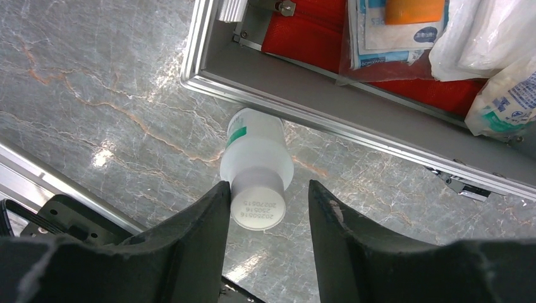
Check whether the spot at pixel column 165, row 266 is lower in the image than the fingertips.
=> yes
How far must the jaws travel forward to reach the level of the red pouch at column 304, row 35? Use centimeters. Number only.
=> 8.6
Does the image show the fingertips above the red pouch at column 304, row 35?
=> no
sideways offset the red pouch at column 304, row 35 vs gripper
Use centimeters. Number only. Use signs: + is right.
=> 2.3
